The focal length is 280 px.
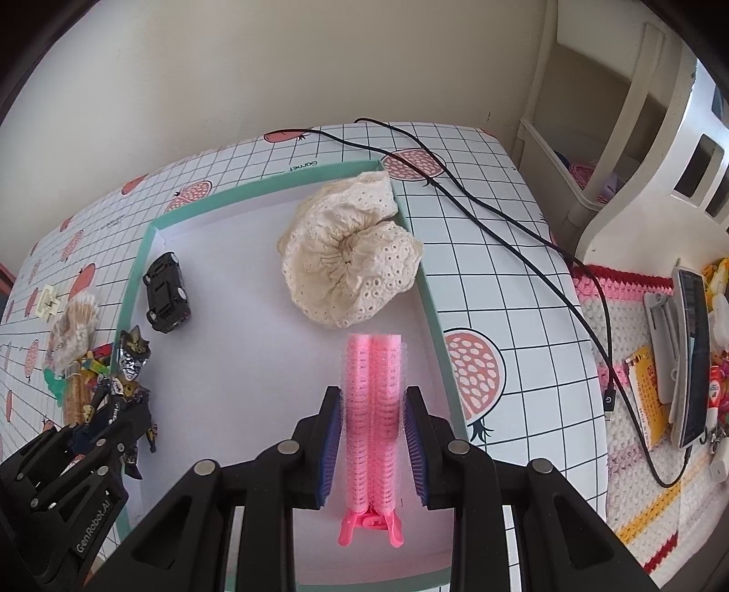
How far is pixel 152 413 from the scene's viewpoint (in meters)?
0.15

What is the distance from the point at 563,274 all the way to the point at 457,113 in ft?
1.05

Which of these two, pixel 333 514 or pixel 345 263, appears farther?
pixel 345 263

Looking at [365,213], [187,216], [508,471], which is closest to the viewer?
[508,471]

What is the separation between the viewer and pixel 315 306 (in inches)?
6.66

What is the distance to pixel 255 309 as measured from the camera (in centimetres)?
18.2

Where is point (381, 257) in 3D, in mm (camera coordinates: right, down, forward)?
(6, -33, 140)

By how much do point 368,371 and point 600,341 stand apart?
0.19 m

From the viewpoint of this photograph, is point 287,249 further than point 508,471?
Yes

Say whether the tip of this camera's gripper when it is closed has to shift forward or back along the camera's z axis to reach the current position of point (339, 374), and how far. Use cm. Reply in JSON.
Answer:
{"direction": "forward", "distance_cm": 3.3}

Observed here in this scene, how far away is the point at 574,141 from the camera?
29.6 cm

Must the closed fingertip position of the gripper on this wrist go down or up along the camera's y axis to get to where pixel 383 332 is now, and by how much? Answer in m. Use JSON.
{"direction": "up", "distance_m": 0.030}

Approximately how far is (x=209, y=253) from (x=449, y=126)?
1.059 ft

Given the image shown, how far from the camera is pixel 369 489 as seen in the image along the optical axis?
4.16 inches

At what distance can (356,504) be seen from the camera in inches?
4.08

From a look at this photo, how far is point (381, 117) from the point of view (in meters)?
0.35

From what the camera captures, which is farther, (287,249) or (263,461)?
(287,249)

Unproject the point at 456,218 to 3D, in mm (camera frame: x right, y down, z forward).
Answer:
(73, -86, 216)

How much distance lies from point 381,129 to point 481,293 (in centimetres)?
24.9

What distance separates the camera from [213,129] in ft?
1.08

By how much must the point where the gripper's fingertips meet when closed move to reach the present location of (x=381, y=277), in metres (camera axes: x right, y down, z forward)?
(0.005, -0.059, 0.012)

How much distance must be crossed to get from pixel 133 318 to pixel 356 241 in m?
0.19

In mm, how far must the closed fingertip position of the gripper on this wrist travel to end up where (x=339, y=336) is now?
54

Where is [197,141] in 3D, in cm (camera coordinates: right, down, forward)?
(-29.7, -31.2, 34.2)

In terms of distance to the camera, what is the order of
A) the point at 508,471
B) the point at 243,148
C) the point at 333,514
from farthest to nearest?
the point at 243,148 → the point at 333,514 → the point at 508,471

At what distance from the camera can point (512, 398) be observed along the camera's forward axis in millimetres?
154

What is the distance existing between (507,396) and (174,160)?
602 millimetres
